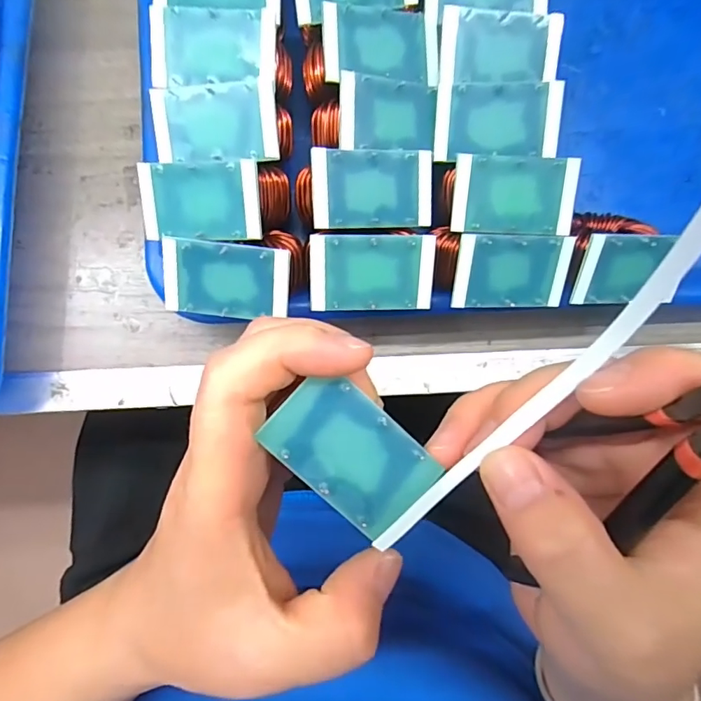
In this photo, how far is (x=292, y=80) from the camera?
225 mm

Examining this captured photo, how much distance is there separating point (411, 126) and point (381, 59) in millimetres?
29

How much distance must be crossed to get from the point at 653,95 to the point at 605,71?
1.13 inches

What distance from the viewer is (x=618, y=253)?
0.20 meters

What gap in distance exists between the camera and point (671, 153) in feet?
0.84

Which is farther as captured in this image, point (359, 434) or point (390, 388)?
point (390, 388)

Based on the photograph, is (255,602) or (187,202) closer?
(255,602)

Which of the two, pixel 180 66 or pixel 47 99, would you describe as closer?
pixel 180 66

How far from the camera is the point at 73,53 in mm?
250

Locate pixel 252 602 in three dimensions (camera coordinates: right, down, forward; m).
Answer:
(-0.026, 0.068, 0.132)

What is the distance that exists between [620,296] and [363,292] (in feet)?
0.36

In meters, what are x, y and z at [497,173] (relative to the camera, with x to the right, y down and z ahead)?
(0.059, -0.071, 0.197)

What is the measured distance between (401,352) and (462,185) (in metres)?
0.09

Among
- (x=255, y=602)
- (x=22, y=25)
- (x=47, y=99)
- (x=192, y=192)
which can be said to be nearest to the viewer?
(x=255, y=602)

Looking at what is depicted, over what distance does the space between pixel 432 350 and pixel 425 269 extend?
6.4 cm

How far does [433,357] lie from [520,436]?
0.399 feet

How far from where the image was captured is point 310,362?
0.418ft

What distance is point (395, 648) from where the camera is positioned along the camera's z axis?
0.759 feet

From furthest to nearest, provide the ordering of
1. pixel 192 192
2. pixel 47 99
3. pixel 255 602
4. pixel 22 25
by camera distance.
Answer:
pixel 47 99 → pixel 22 25 → pixel 192 192 → pixel 255 602

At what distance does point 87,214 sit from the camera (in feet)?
0.81

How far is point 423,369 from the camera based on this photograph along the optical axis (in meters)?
0.25

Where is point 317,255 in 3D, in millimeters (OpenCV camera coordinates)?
(-13, -37, 192)

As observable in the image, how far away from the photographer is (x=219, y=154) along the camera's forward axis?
0.20 meters
